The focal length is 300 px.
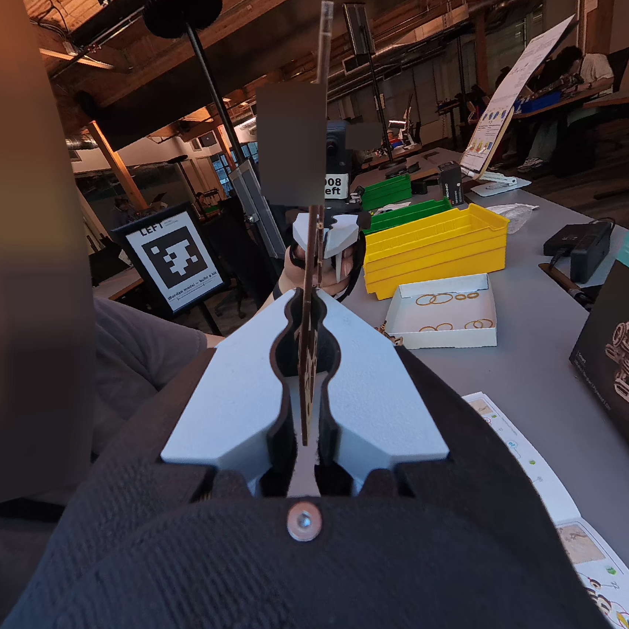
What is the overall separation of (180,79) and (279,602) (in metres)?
6.348

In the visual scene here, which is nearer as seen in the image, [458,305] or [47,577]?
[47,577]

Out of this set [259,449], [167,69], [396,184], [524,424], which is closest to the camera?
[259,449]

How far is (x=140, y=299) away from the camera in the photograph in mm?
2875

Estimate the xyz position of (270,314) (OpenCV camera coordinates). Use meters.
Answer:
(-0.017, 0.000, 0.111)

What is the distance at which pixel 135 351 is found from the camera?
0.400 metres

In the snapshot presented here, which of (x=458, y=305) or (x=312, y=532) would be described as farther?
(x=458, y=305)

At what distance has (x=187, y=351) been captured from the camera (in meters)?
0.460

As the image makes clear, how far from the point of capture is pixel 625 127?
4009mm

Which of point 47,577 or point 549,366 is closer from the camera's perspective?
point 47,577

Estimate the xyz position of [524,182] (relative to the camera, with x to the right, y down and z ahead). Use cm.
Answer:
(79.8, -50.5, 114.6)

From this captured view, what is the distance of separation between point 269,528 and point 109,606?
2.3 centimetres

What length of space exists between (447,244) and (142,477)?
0.645 metres

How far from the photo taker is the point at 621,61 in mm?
3217

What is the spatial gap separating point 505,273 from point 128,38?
20.876 feet

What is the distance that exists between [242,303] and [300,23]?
13.249ft

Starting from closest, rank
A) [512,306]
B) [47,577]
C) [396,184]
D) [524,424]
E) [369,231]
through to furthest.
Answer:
[47,577] → [524,424] → [512,306] → [369,231] → [396,184]

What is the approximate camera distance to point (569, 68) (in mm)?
3239

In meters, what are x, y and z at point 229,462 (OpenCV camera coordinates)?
(-0.018, 0.032, 0.064)

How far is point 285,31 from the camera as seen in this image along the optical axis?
13.701 feet

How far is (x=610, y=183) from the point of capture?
9.190 ft

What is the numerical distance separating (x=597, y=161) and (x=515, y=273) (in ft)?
14.134

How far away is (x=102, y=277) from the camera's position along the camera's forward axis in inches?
126.71
